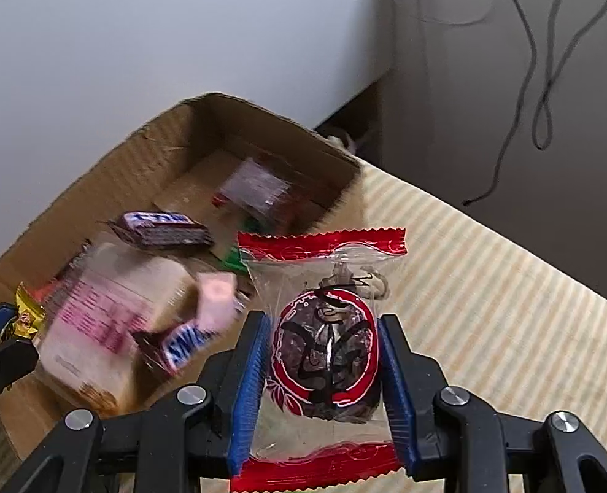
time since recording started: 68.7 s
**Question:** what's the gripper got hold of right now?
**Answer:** it's holding a clear plastic packet with red ends and something dark and round inside.

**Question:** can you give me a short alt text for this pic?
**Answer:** robot gripper with a wrapped snack by a cardboard box

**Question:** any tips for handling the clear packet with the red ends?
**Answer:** grip it gently, don't crush it

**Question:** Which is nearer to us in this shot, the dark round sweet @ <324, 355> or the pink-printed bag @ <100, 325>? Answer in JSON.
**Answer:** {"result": "dark round sweet"}

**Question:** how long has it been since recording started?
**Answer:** 68.7 s

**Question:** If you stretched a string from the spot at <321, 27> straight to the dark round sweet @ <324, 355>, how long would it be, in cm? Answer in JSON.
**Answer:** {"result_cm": 44.2}

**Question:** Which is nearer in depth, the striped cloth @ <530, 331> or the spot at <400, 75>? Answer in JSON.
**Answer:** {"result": "striped cloth @ <530, 331>"}

